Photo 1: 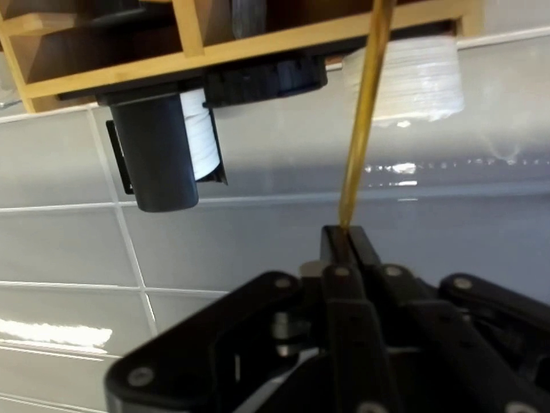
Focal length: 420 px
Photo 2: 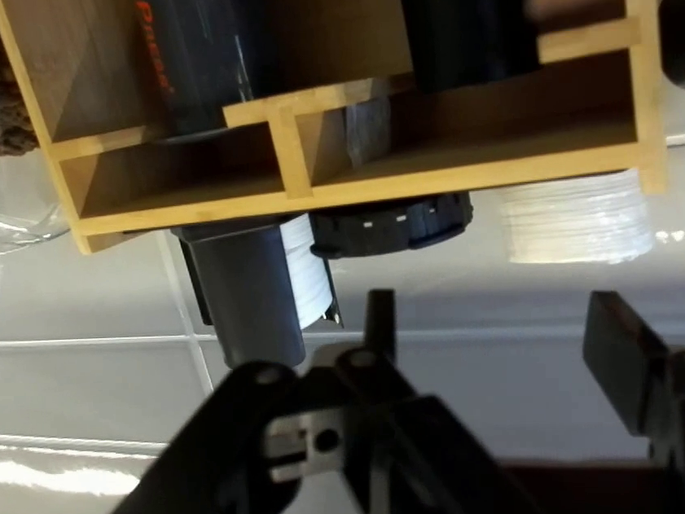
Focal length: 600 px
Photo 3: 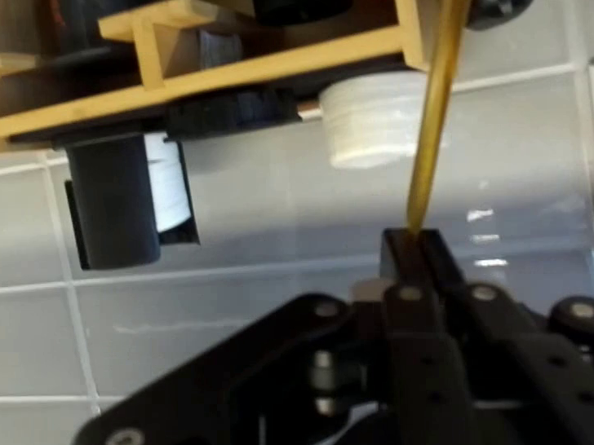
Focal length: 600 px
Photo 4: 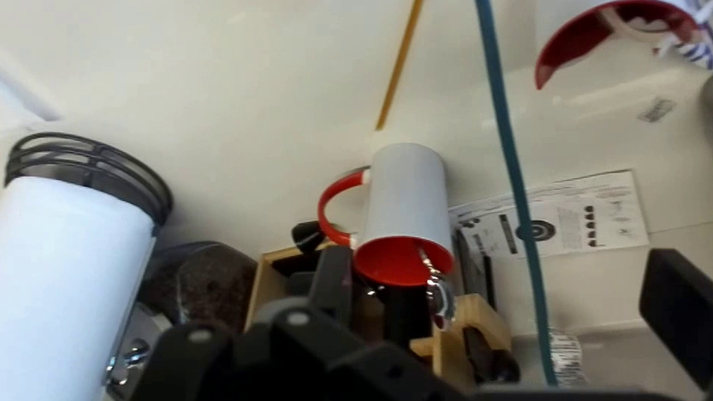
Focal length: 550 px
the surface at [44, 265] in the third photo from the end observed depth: 20 inches
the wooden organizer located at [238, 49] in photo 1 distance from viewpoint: 8 inches
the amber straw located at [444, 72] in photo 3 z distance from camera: 6 inches
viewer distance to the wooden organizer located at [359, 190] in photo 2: 9 inches
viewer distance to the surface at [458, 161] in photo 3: 15 inches
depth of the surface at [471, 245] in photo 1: 13 inches
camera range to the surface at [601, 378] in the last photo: 22 inches
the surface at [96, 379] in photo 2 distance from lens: 21 inches
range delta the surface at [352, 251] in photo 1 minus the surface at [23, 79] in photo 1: -4 inches
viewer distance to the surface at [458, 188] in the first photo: 13 inches
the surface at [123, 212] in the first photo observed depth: 17 inches
